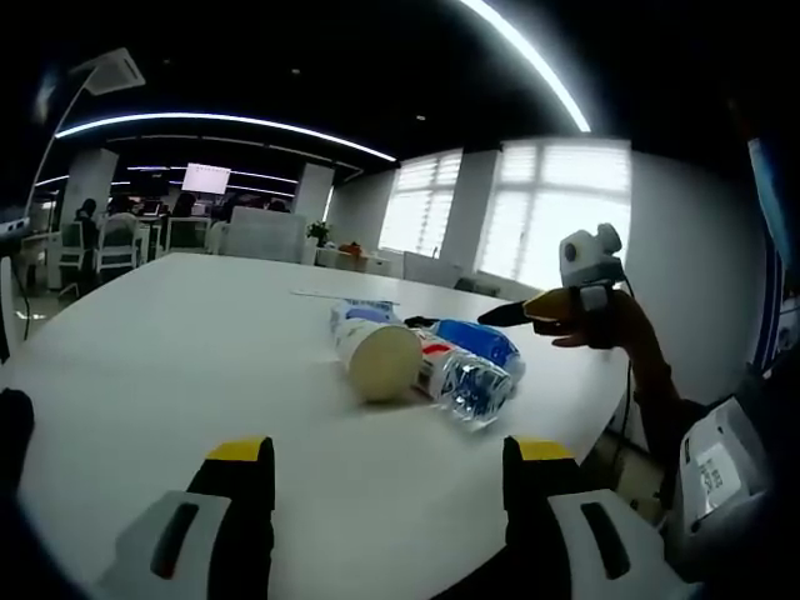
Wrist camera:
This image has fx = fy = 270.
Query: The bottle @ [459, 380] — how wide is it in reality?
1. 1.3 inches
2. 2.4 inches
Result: 2
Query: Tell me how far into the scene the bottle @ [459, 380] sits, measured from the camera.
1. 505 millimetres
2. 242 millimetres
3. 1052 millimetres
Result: 2
